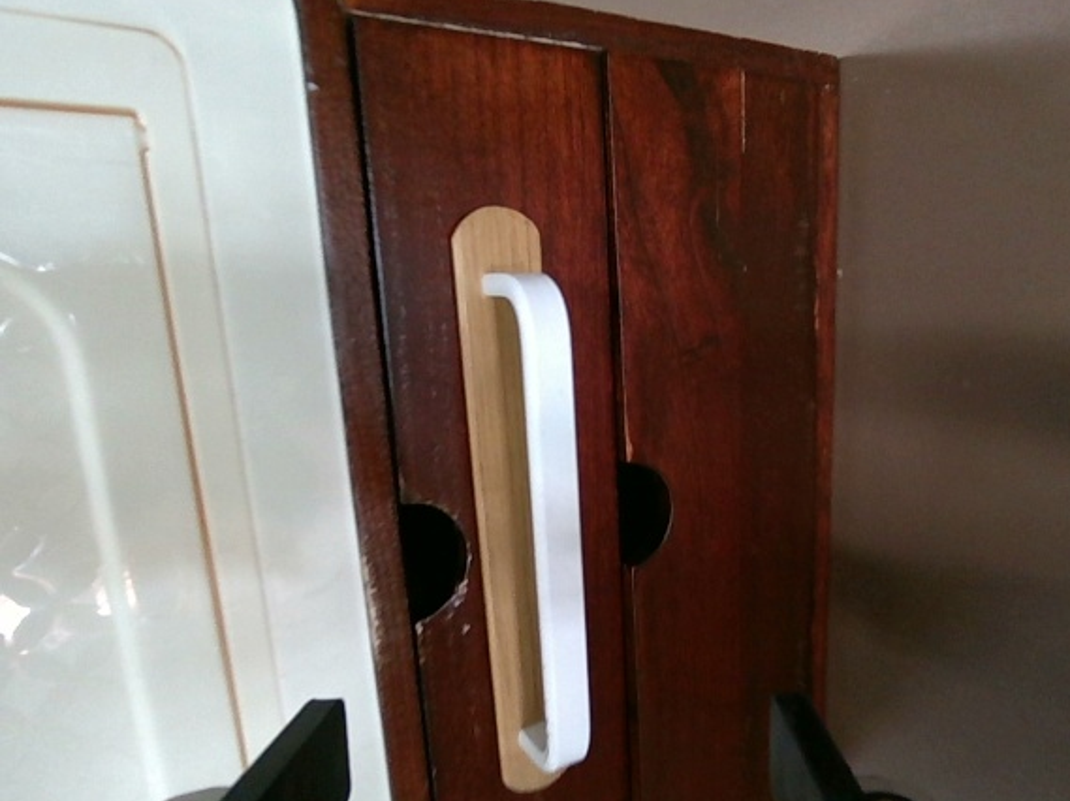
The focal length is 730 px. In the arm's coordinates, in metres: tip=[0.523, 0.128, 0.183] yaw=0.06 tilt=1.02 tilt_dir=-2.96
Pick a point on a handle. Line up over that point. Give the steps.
Handle: at (557, 739)
Where the gripper would land: (1013, 508)
Offset right in the picture: about -0.054 m
Offset up in the picture: about -0.066 m
Picture right, in the arm's axes = (cos(yaw), sin(yaw)) = (cos(0.06), sin(0.06)) = (0.998, 0.060)
Picture up, in the arm's axes = (-sin(yaw), cos(yaw)) = (-0.060, 0.998)
Move = offset right * picture right + offset up * picture up = -0.054 * (0.998, 0.060) + (-0.066) * (-0.060, 0.998) = (-0.050, -0.069) m
Goal = tip + move = (0.523, 0.128) + (-0.050, -0.069) = (0.473, 0.059) m
Distance to move = sqrt((-0.050)^2 + (-0.069)^2) = 0.085 m
Lined up already (within 0.02 m)? 0.085 >= 0.02, so no
